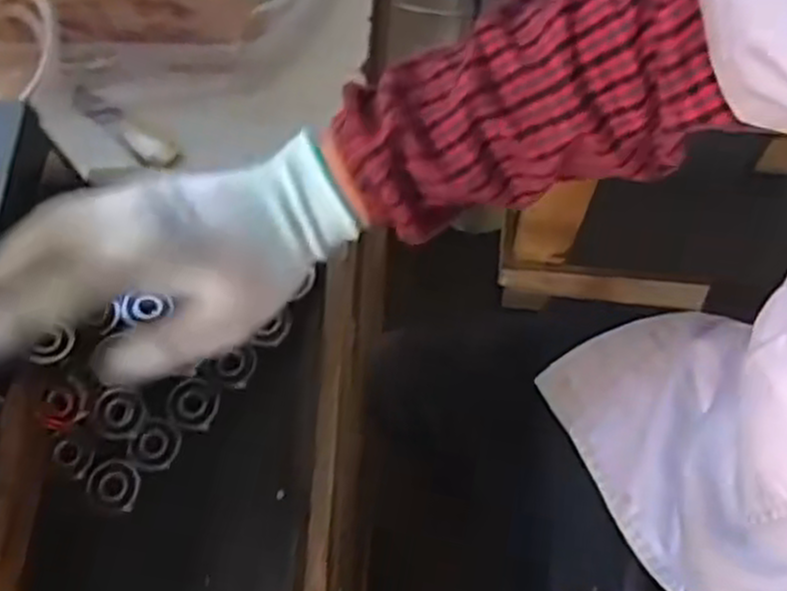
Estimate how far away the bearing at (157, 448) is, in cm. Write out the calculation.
Opposite edges: (174, 425), (138, 468)
Actual size ~ 3.4 cm
Apparent size = sqrt((174 - 138)**2 + (468 - 425)**2) = 56 px
Focal length ~ 800 px
Distance from the camera = focal length * actual size / apparent size = 800 * 3.4 / 56 = 48.6 cm
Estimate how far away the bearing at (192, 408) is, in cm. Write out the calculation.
Opposite edges: (165, 405), (219, 405)
Actual size ~ 3.3 cm
Apparent size = 219 - 165 = 54 px
Distance from the camera = focal length * actual size / apparent size = 800 * 3.3 / 54 = 48.9 cm
